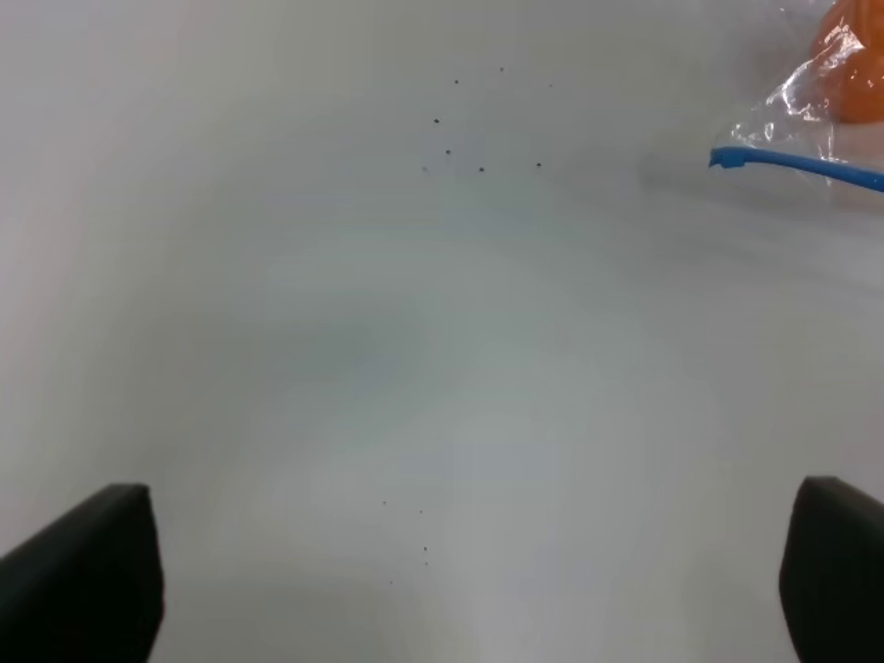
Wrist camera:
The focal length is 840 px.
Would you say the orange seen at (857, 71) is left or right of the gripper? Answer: Right, that's it.
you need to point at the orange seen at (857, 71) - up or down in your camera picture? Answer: Up, as the camera sees it.
